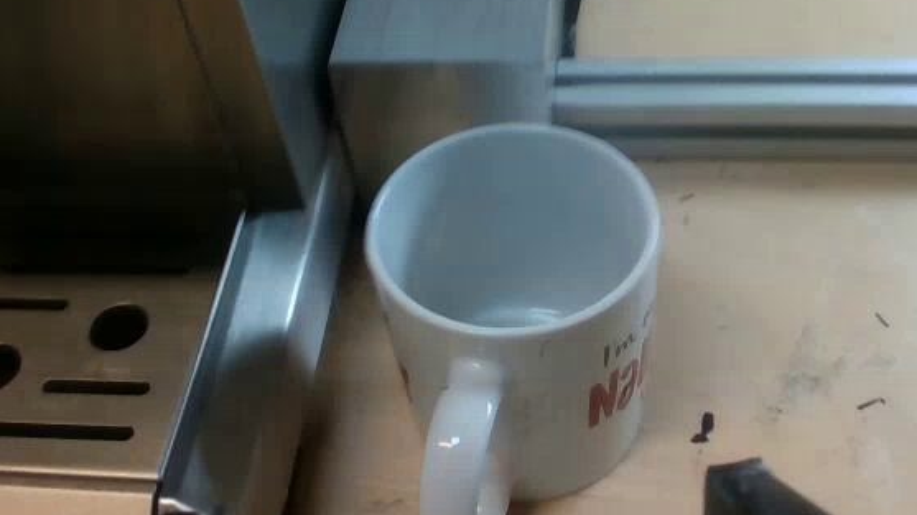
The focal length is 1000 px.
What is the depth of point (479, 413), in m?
0.256
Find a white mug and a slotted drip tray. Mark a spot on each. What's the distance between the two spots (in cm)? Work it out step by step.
White mug: pixel (512, 236), depth ≈ 32.8 cm
Slotted drip tray: pixel (41, 362), depth ≈ 31.3 cm
Gap in the image plane ≈ 15.3 cm
Depth gap = 32.8 - 31.3 = 1.5 cm
Distance = √(gap in the image plane² + depth gap²) = √(15.3² + 1.5²) = 15.4 cm
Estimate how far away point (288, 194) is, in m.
0.344
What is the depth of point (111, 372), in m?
0.307
